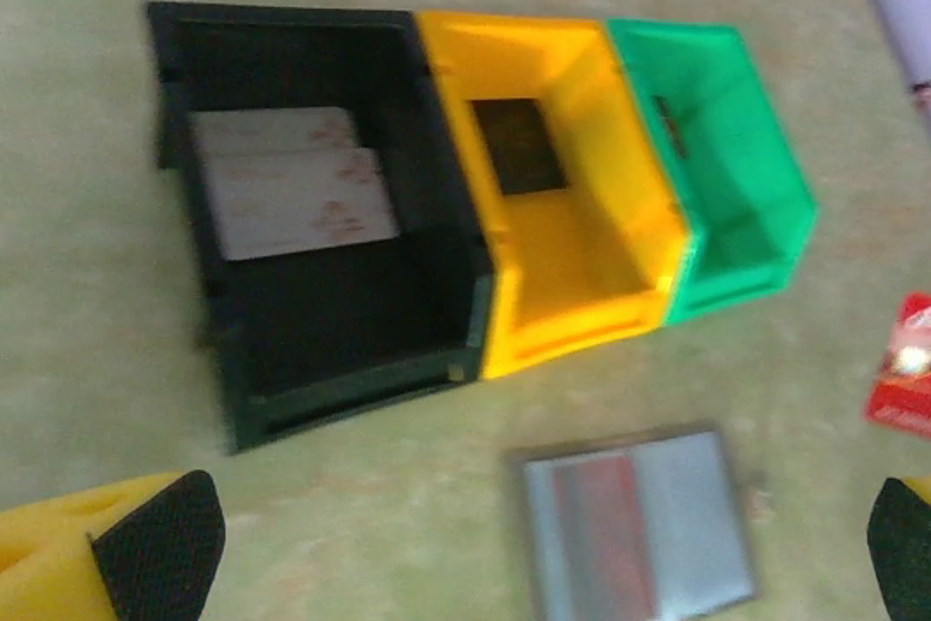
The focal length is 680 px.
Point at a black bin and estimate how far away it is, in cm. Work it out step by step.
Location: (326, 334)
Opposite edges: (272, 9), (375, 406)
Apparent size = √((375 − 272)² + (406 − 9)²) = 410 px
True size ≈ 18.1 cm
Distance = focal length × true size / apparent size = 680 × 18.1 / 410 = 30.0 cm
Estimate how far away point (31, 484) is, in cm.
26.0
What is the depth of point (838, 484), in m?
0.471
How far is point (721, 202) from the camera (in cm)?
48.7
